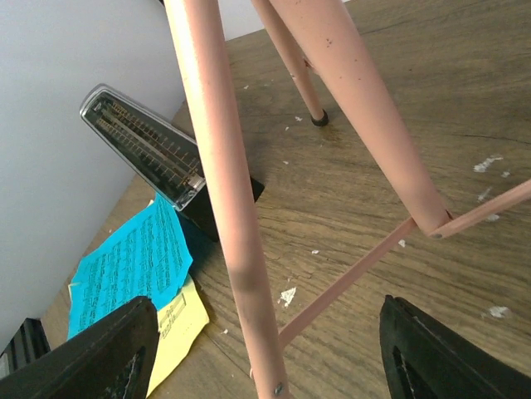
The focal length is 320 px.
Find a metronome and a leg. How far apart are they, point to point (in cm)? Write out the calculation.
Metronome: at (161, 153), depth ≈ 34.1 cm
Leg: at (194, 18), depth ≈ 8.1 cm
Difference in the image plane ≈ 9.1 cm
Depth difference = 34.1 - 8.1 = 26.0 cm
Distance = √(difference in the image plane² + depth difference²) = √(9.1² + 26.0²) = 27.5 cm
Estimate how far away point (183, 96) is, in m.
0.790
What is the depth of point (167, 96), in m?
0.765
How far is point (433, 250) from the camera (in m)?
0.243
